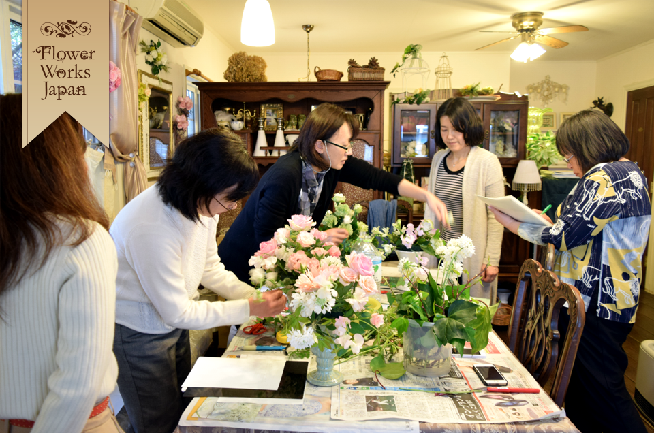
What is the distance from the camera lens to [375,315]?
116 centimetres

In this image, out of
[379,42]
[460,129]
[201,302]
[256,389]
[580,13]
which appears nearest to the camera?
[256,389]

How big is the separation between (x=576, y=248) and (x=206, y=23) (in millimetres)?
3999

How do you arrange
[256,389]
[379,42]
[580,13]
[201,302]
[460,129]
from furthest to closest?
[379,42], [580,13], [460,129], [201,302], [256,389]

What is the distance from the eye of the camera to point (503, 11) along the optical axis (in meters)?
4.16

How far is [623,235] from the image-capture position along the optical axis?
1.69 meters

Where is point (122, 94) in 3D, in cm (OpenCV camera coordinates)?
(-115, -69, 250)

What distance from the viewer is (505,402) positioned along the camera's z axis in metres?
1.11

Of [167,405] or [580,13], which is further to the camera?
[580,13]

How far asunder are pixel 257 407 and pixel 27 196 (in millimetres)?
688

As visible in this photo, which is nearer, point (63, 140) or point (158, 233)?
point (63, 140)

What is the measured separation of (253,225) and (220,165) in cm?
67

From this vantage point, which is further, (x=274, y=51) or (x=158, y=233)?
(x=274, y=51)

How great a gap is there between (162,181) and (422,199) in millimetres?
1217

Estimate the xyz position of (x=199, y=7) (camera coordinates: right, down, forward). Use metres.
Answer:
(-1.13, -1.86, 3.93)

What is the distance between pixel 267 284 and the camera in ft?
3.96

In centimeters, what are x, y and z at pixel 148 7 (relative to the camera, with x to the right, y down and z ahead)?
(-113, -132, 280)

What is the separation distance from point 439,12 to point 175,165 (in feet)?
12.1

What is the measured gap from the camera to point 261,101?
4512mm

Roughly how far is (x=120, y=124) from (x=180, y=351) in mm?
1553

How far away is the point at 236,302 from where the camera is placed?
51.9 inches

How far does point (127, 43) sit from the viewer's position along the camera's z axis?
2.55 m

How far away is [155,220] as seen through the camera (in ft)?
4.02
